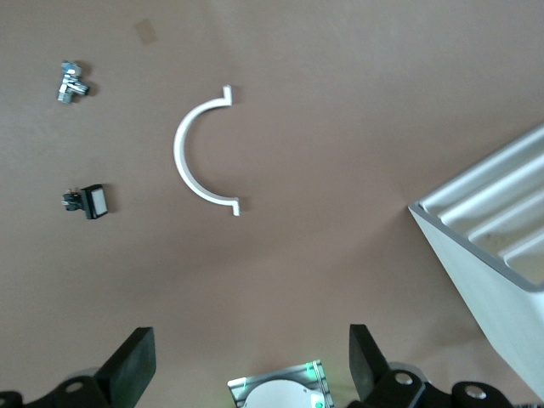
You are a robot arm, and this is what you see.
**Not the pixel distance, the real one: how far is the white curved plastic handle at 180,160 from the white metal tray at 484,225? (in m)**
0.43

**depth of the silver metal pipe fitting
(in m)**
0.47

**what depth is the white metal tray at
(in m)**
0.41

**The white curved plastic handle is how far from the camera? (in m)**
0.51

